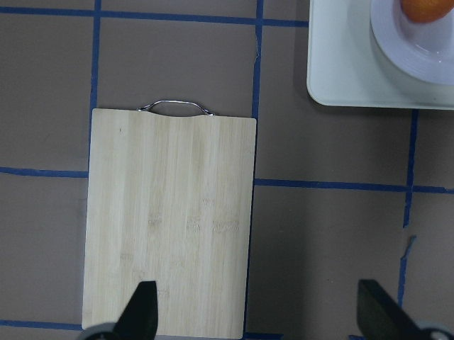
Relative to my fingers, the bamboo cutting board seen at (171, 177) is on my left.
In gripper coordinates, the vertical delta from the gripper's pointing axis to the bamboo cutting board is 0.011m up.
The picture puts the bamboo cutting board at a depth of 0.490m.
